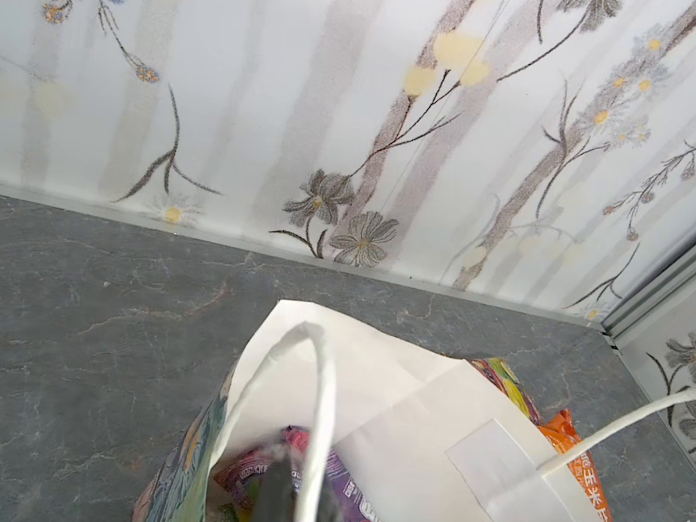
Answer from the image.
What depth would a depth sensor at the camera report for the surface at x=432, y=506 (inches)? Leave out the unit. 11.7
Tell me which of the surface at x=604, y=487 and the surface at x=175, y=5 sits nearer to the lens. surface at x=175, y=5
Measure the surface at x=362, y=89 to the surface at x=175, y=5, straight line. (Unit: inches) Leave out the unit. 9.1
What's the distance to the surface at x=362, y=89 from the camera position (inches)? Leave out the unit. 21.8
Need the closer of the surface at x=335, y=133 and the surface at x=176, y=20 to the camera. surface at x=176, y=20
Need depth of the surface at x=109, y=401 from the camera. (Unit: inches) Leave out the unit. 16.1
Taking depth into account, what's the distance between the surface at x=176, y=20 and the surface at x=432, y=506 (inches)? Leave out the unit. 18.0
